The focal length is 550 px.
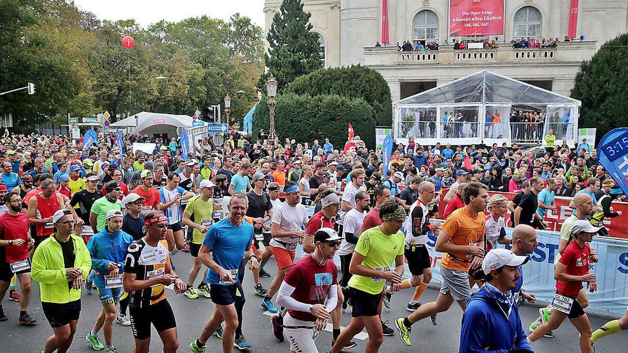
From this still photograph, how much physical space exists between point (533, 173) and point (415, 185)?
5349 mm

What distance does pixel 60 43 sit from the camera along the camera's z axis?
43.2 meters

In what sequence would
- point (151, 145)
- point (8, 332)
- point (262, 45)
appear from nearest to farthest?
point (8, 332) < point (151, 145) < point (262, 45)

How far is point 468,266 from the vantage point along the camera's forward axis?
6375 mm

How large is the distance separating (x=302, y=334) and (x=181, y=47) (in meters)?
68.7

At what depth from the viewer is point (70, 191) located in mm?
10828

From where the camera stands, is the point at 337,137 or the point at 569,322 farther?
the point at 337,137

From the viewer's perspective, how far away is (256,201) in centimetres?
872

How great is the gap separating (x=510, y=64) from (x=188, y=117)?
25.4 meters

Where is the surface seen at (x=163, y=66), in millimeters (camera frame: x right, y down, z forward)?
(-15410, -11217, 55719)

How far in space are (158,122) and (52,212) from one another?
33470 mm

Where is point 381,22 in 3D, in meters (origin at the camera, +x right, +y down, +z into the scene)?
(4.97, -11.38, 40.38)

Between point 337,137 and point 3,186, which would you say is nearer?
point 3,186

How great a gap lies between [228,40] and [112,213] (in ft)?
247

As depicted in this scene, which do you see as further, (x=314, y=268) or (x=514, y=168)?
(x=514, y=168)

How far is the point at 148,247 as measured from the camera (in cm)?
539

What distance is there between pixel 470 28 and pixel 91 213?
34681mm

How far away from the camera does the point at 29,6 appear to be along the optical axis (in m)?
42.1

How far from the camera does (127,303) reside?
240 inches

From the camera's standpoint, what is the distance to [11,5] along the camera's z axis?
37.7m

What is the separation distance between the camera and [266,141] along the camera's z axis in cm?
2502

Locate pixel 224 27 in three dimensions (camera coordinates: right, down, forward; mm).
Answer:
(-12565, -21003, 76875)

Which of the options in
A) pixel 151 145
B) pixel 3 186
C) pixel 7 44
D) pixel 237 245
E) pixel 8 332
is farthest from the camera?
pixel 7 44
